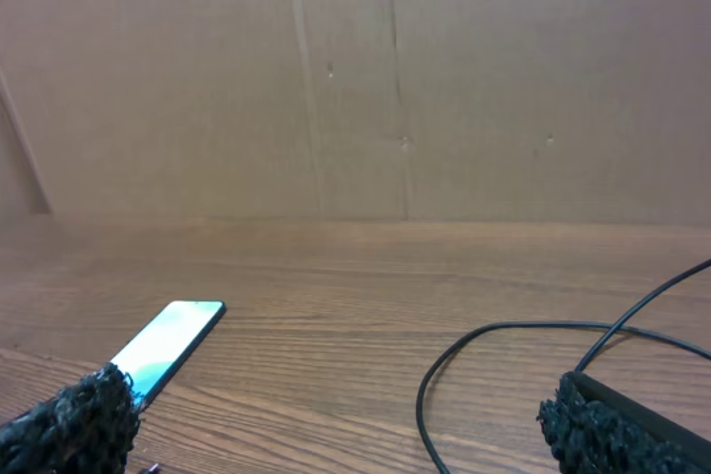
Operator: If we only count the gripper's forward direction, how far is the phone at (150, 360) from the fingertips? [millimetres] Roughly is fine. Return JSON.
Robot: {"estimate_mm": 250}
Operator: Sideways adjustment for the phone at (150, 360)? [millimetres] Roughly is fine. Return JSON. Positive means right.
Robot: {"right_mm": -194}
